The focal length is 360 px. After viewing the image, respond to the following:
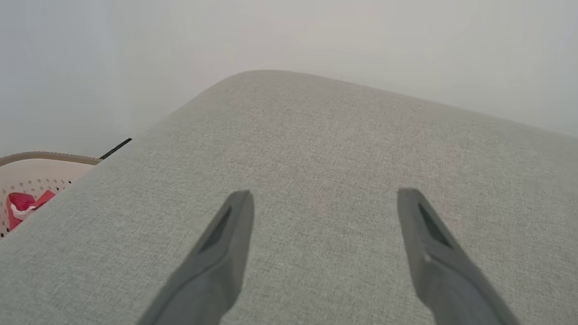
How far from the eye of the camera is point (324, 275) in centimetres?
24.7

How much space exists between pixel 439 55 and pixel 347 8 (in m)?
0.173

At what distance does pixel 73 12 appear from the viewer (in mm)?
715

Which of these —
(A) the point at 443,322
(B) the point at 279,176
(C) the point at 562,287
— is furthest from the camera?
(B) the point at 279,176

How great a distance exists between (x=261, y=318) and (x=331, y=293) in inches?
1.80

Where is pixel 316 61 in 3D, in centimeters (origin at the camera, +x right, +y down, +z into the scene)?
(5.1, -18.5, 65.5)

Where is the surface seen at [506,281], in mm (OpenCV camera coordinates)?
(149, 83, 238)

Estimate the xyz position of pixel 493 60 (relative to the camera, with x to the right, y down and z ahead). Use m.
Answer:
(0.329, -0.165, 0.544)

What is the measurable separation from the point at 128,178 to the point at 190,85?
1.647ft

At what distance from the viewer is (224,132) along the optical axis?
38.7cm

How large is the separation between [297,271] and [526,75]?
520 mm

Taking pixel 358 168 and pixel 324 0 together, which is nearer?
pixel 358 168

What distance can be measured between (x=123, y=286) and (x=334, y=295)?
134mm

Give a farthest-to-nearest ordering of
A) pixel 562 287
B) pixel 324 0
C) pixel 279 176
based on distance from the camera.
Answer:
1. pixel 324 0
2. pixel 279 176
3. pixel 562 287

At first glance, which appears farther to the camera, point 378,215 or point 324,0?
point 324,0

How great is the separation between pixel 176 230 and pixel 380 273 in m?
0.149

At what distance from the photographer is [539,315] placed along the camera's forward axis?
22.0 centimetres

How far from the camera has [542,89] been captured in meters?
0.541

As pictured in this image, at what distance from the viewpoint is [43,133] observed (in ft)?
2.508

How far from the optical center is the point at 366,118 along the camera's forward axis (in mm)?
411

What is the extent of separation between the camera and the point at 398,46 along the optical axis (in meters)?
0.586

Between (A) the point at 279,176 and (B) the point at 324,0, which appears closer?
(A) the point at 279,176

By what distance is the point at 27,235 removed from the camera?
0.284 m
